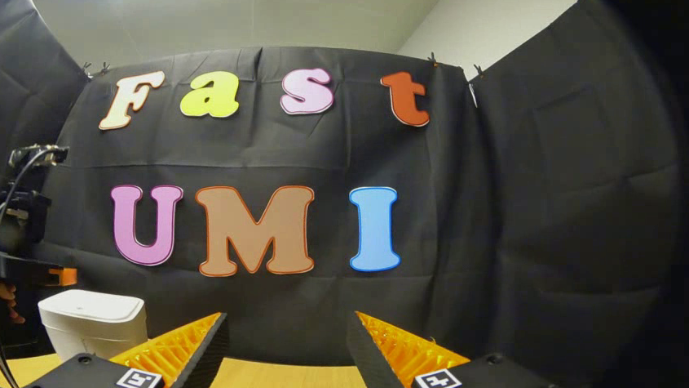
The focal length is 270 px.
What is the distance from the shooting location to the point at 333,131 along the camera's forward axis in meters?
0.88

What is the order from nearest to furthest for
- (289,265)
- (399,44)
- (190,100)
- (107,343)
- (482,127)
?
(107,343) < (289,265) < (190,100) < (482,127) < (399,44)

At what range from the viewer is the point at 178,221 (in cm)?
71.3

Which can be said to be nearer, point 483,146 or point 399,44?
point 483,146

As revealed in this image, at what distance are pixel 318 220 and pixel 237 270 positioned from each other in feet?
0.96

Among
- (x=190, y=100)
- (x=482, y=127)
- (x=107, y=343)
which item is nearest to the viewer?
(x=107, y=343)

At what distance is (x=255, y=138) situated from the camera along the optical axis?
2.757 feet

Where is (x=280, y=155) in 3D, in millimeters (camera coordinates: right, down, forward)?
(-195, -141, 825)

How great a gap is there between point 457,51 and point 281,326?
189.2 centimetres

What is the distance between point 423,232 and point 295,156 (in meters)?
0.48

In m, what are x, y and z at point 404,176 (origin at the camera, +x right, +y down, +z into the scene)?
(0.203, -0.067, 0.878)

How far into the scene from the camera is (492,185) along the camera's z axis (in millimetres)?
900

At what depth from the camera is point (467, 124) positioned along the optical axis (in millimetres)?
979

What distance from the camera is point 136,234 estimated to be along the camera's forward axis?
66.5 cm

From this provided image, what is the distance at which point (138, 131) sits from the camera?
773 mm

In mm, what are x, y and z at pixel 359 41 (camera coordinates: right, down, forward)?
(239, -1660, 2221)

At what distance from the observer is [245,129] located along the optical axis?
85.1cm

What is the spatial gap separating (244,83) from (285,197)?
565 mm

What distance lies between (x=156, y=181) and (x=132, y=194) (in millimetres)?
101

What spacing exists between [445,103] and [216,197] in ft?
3.10

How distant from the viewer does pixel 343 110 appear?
924 mm

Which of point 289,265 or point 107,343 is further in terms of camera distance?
point 289,265
